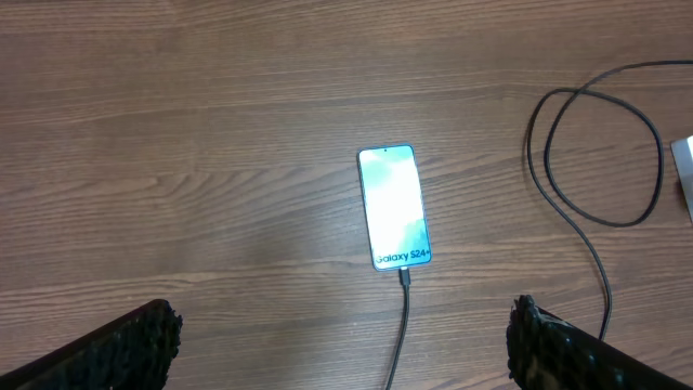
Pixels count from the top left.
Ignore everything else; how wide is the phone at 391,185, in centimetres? 7.5 cm
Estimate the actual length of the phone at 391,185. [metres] 0.156 m
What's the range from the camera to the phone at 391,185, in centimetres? 46.1 cm
